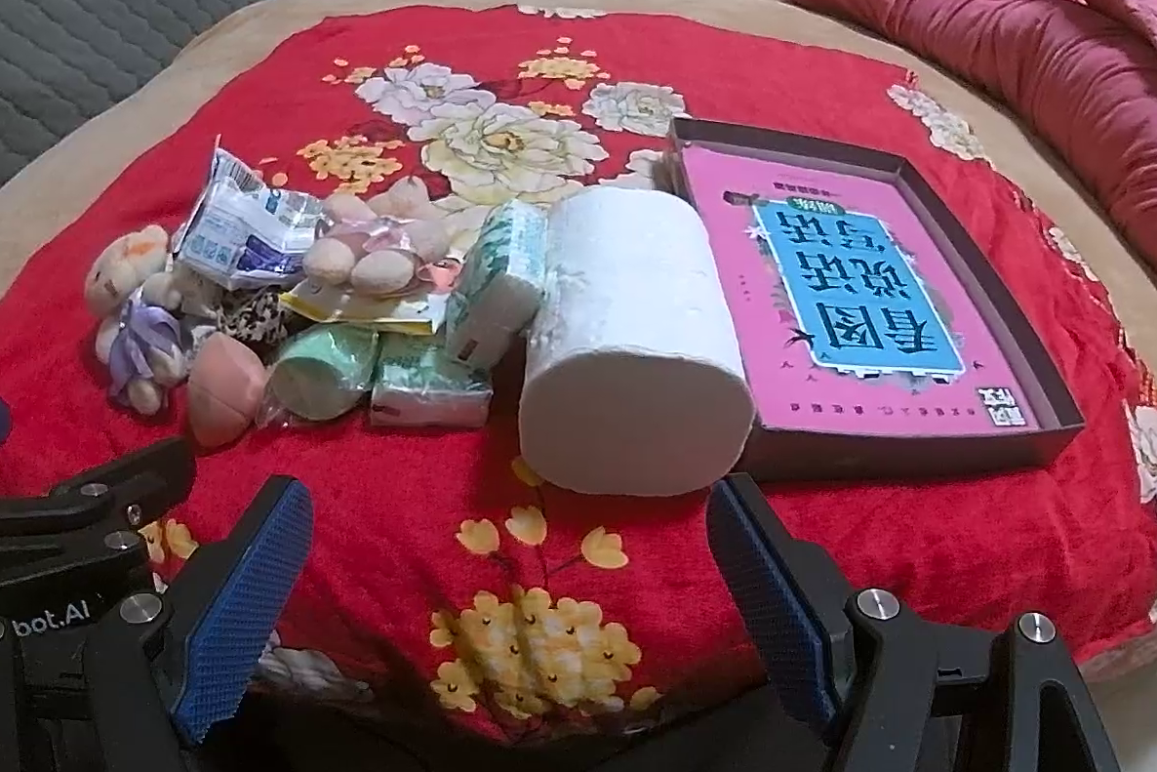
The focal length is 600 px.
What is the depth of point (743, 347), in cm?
30.1
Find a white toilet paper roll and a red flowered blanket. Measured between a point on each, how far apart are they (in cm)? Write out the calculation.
White toilet paper roll: at (635, 398), depth ≈ 20.9 cm
Red flowered blanket: at (462, 588), depth ≈ 21.9 cm
Offset in the image plane ≈ 10.0 cm
Depth offset = 21.9 - 20.9 = 1.0 cm
Distance = √(offset in the image plane² + depth offset²) = √(10.0² + 1.0²) = 10.0 cm
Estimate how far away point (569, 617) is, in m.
0.211
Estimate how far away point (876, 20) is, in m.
0.897
